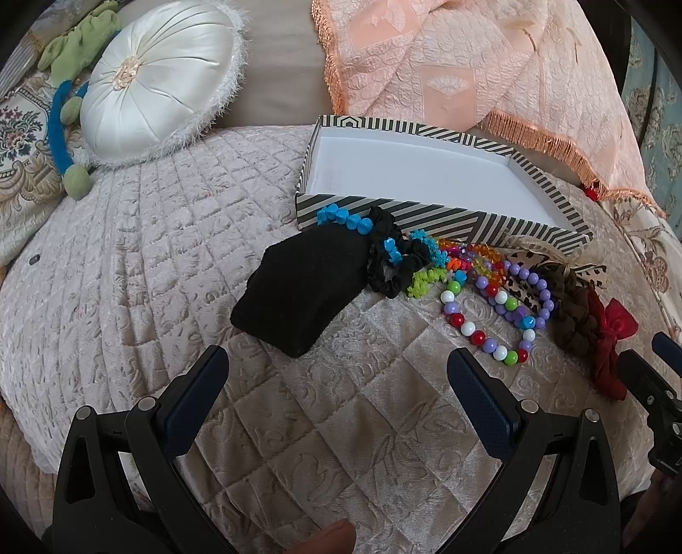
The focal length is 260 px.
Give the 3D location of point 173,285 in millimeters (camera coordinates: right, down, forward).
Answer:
(-124, 5, 171)

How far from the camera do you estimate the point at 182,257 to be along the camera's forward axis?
0.631 ft

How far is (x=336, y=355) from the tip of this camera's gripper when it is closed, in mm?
14

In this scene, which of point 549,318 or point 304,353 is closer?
point 304,353

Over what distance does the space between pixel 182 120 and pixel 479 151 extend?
0.479 meters

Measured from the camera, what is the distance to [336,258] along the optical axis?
0.146m

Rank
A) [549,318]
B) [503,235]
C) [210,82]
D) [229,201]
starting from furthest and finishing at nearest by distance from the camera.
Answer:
[210,82] > [229,201] > [503,235] > [549,318]

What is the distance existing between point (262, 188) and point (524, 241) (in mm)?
258

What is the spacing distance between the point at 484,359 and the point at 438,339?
0.033 m

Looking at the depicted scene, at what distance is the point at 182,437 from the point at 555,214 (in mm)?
416

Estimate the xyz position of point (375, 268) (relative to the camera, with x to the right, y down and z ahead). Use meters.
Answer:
(0.023, -0.007, 0.161)

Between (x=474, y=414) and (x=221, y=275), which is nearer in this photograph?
(x=474, y=414)

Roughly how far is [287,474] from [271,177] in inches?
11.05

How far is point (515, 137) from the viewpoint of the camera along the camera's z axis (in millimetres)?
364

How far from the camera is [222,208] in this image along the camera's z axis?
240 mm

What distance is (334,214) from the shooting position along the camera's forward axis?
0.571 feet

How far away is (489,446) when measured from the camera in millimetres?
64

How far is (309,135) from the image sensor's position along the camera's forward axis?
37.2 centimetres

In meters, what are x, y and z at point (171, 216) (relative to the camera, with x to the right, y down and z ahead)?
(-0.172, -0.065, 0.229)

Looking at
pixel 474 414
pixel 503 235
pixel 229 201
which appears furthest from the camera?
pixel 229 201

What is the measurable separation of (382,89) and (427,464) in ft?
1.640

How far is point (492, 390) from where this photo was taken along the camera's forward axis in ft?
0.240

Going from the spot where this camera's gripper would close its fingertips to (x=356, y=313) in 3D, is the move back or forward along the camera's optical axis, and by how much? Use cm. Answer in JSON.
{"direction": "forward", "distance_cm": 3.2}

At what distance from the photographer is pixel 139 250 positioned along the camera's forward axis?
0.192m

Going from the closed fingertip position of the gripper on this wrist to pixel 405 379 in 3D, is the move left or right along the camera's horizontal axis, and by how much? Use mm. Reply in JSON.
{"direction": "right", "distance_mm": 37}

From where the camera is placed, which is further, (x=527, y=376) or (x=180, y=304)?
(x=180, y=304)

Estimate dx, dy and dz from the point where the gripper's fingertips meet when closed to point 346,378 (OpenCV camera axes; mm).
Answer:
(5, 18, 3)
